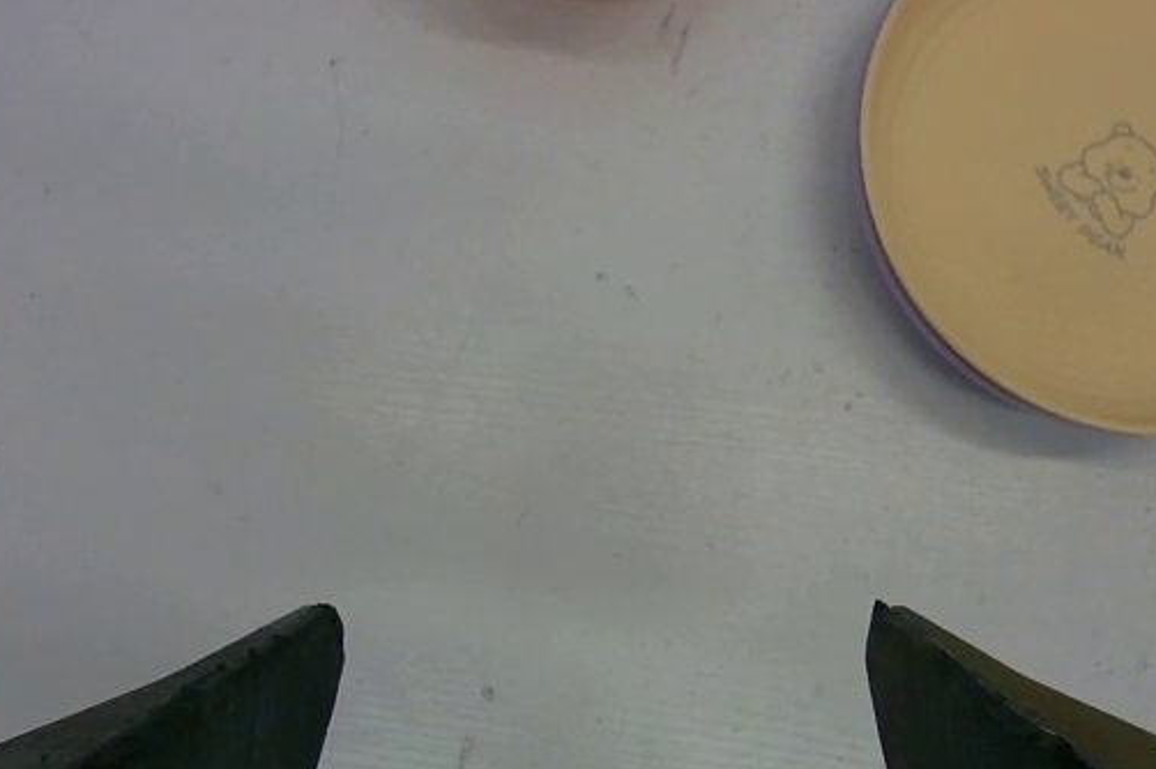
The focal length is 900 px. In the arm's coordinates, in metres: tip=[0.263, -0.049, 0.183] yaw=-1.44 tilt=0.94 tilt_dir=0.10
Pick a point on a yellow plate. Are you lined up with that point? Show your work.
Yellow plate: at (1115, 150)
Where the gripper would land, going straight down: (593, 638)
Error right in the picture ≈ 0.191 m
Error up in the picture ≈ 0.178 m
Picture right, in the arm's axes = (cos(yaw), sin(yaw)) = (cos(-1.44), sin(-1.44)) = (0.130, -0.991)
Picture up, in the arm's axes = (-sin(yaw), cos(yaw)) = (0.991, 0.130)
Move = error right × picture right + error up × picture up = 0.191 × (0.130, -0.991) + 0.178 × (0.991, 0.130) = (0.201, -0.166) m
Goal = tip + move = (0.263, -0.049) + (0.201, -0.166) = (0.464, -0.215) m
Length of the move = √(0.201² + (-0.166)²) = 0.261 m
Lined up (within 0.02 m)? 0.261 ≥ 0.02, so no
